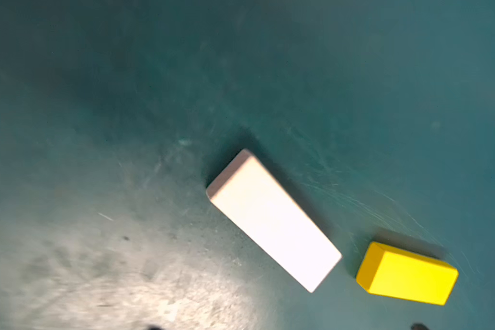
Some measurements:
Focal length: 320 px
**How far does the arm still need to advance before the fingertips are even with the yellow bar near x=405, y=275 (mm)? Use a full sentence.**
Ignoring sideways offset, the yellow bar near x=405, y=275 is ahead of the fingertips along the approach axis by 96 mm.

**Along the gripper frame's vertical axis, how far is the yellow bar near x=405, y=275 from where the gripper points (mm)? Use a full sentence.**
The TCP, moving up or down in the gripper frame to center on the yellow bar near x=405, y=275, needs to go 100 mm down.

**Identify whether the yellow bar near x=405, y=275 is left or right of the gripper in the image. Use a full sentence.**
Horizontally, the yellow bar near x=405, y=275 is offset from the gripper to the right.

